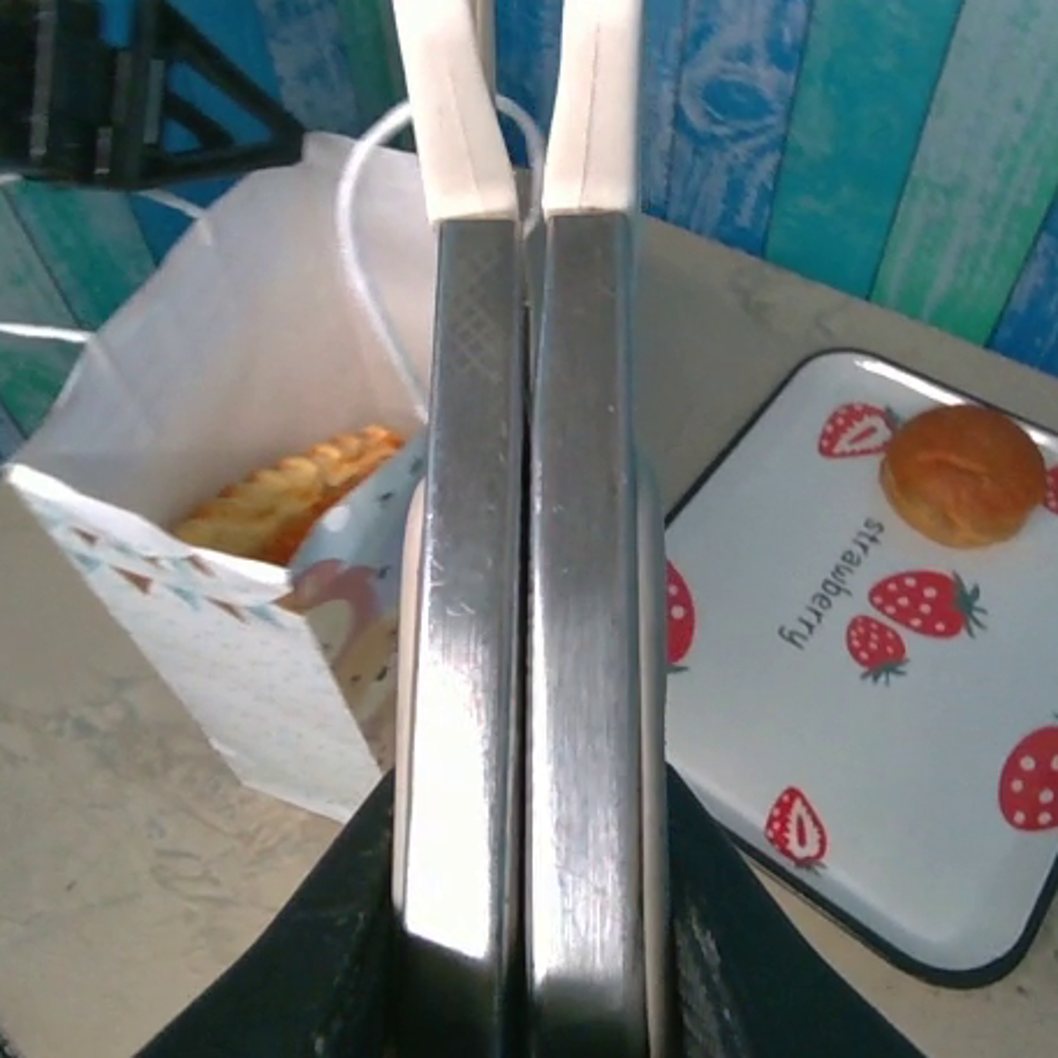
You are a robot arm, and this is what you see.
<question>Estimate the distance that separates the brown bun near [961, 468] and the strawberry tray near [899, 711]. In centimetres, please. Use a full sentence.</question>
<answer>Going straight from the brown bun near [961, 468] to the strawberry tray near [899, 711] covers 15.0 cm.</answer>
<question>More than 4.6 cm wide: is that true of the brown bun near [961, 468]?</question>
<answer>Yes</answer>
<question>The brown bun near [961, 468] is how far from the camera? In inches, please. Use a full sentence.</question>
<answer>The brown bun near [961, 468] appears at a camera distance of 21.0 in.</answer>
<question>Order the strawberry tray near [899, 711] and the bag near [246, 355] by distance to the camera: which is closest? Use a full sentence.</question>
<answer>Of the strawberry tray near [899, 711] and the bag near [246, 355], nearest the camera position is the bag.</answer>
